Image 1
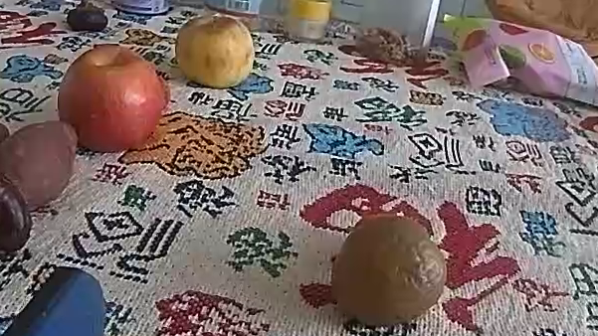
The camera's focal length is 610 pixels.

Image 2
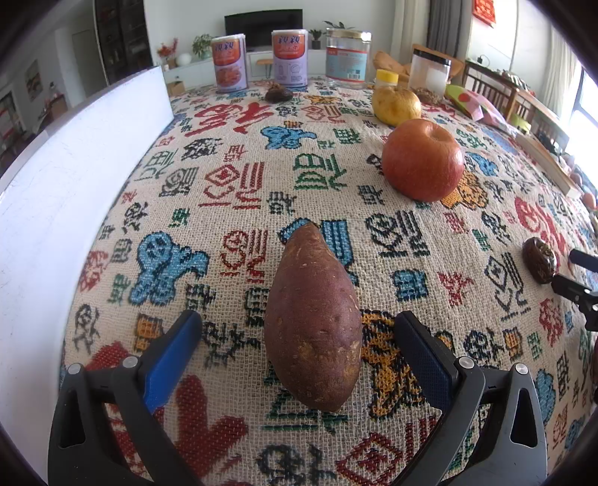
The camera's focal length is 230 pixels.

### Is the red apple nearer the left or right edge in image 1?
left

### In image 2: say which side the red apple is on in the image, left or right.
right

